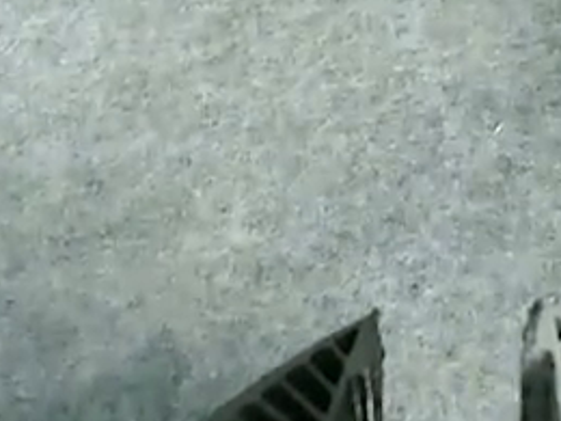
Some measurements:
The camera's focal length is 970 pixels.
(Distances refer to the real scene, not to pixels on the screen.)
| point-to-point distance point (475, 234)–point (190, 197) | 7.1 cm |
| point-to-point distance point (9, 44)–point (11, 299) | 8.2 cm |
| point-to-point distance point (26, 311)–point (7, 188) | 3.8 cm |
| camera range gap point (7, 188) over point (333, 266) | 4.1 cm |
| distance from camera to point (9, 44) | 28.7 cm |
